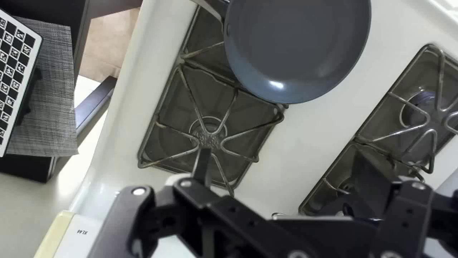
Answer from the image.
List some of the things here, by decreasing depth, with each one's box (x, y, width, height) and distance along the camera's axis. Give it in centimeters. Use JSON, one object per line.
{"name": "gray woven placemat", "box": [6, 17, 72, 140], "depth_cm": 65.8}
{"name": "white gas stove", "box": [70, 0, 388, 220], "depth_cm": 57.3}
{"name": "black and white calibration board", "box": [0, 9, 42, 148], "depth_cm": 50.8}
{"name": "dark gray frying pan", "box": [192, 0, 179, 104], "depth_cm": 43.7}

